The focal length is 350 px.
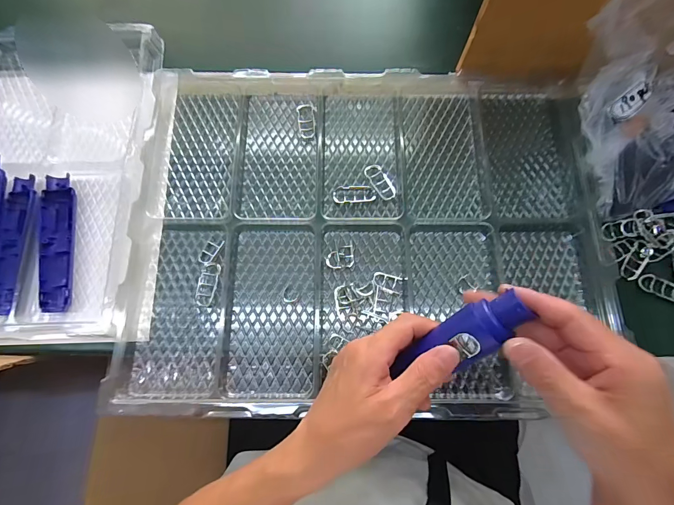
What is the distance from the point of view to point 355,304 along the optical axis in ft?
1.310

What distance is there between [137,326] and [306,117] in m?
0.337

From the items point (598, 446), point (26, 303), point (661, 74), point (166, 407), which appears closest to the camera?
point (598, 446)

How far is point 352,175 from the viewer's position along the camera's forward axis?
0.455 metres

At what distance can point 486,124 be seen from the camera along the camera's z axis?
0.476 metres

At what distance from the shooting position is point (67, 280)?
404mm

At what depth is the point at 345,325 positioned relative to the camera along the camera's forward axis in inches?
15.55

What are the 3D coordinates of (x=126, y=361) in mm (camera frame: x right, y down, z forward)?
(-230, 120, 375)

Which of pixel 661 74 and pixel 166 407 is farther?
pixel 661 74

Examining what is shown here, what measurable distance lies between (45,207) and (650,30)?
0.730 m

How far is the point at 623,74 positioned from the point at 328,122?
14.15 inches

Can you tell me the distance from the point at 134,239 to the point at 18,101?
0.948 ft

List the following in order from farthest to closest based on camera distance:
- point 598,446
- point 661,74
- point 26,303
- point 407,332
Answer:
1. point 661,74
2. point 26,303
3. point 407,332
4. point 598,446

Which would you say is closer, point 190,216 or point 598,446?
point 598,446

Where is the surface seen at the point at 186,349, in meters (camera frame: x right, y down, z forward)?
(-0.170, 0.110, 0.388)

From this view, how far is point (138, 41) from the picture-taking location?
482 mm

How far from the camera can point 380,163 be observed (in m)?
0.458

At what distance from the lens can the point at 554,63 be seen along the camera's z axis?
459 mm

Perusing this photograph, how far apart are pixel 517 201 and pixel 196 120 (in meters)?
0.438

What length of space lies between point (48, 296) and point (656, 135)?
75.2cm

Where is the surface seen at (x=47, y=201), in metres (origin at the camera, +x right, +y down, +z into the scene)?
(-0.355, -0.063, 0.424)

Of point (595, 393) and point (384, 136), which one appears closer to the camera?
point (595, 393)

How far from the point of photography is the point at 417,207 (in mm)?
439
